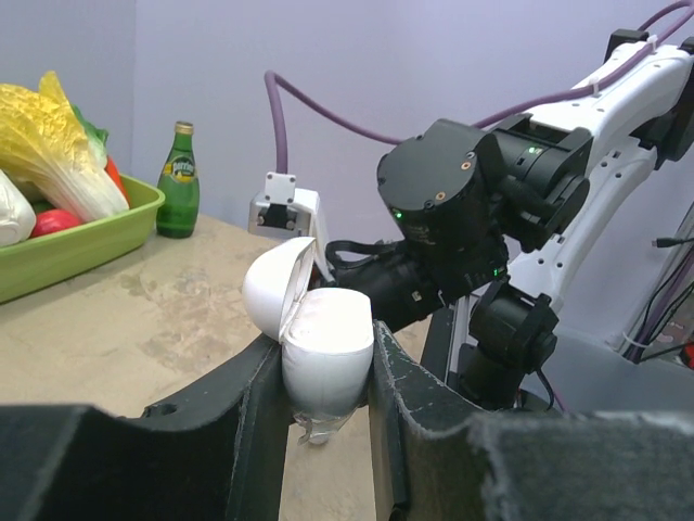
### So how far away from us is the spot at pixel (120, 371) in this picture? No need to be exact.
approx. 420 mm

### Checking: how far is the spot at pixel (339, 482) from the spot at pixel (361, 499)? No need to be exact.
approx. 23 mm

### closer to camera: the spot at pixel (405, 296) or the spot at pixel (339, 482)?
the spot at pixel (405, 296)

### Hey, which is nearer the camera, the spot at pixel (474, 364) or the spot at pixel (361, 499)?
the spot at pixel (361, 499)

